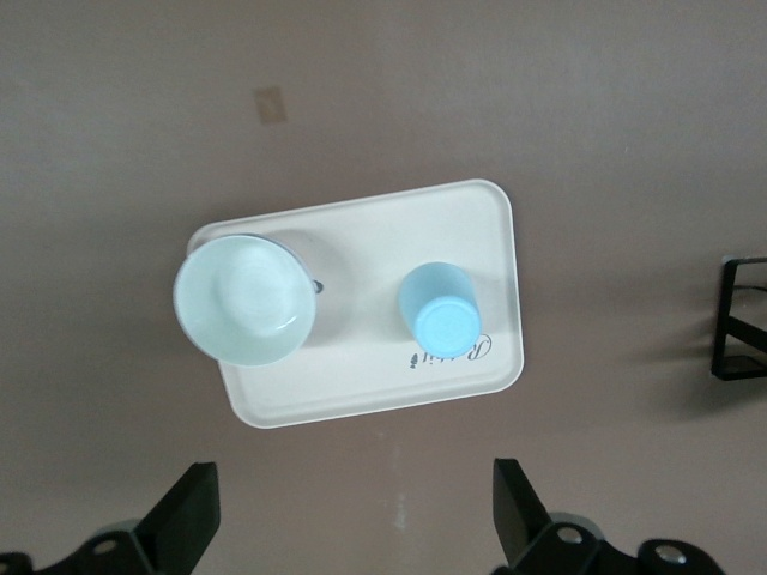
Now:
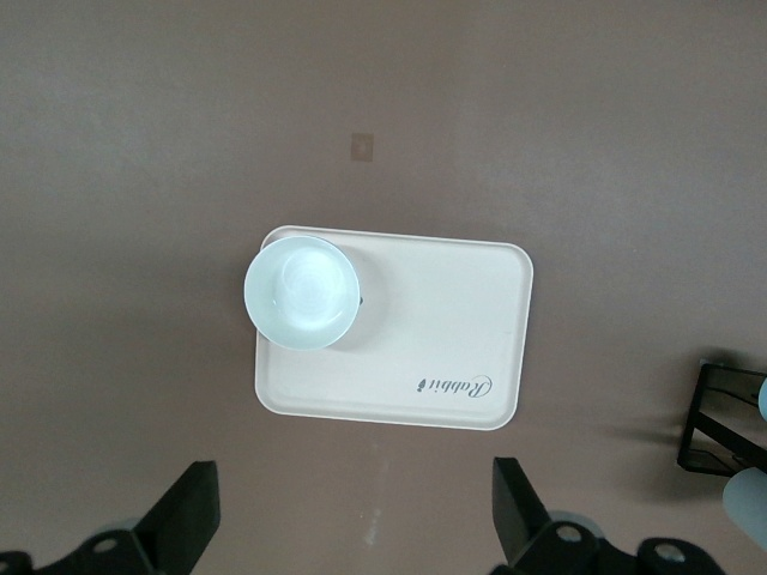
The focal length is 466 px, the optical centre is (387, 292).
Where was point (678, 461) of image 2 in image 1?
[713, 371]
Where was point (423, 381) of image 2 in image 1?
[415, 356]
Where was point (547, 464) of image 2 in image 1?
[569, 408]
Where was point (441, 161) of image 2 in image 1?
[370, 97]
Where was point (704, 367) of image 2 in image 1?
[728, 264]
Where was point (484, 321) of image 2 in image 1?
[467, 275]
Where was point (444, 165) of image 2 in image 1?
[374, 103]
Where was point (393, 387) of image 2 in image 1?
[383, 370]
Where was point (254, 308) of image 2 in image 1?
[199, 331]
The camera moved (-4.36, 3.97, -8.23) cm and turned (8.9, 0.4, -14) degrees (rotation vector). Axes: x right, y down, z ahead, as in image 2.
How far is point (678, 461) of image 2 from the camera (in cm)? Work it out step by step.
Match in image 1: (713, 371)
Lens distortion: small
Without the rotation = (713, 371) rotated by (-8.9, -0.4, 14) degrees = (686, 528)
Disparity in y = 528 - 461 = 67 px
Pixels from centre = 528 - 292 = 236 px
Depth = (focal length × move down - pixels from centre × move ahead) / disparity = (466 × 3.97 - 236 × (-8.23)) / 67 = (1850.02 - (-1942.28)) / 67 = 3792.3 / 67 = 56.6 cm
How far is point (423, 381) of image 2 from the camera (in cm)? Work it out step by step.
Match in image 1: (415, 356)
Lens distortion: small
Without the rotation = (415, 356) rotated by (-8.9, -0.4, 14) degrees = (387, 436)
Disparity in y = 436 - 381 = 55 px
Pixels from centre = 436 - 292 = 144 px
Depth = (focal length × move down - pixels from centre × move ahead) / disparity = (466 × 3.97 - 144 × (-8.23)) / 55 = (1850.02 - (-1185.12)) / 55 = 3035.14 / 55 = 55.2 cm
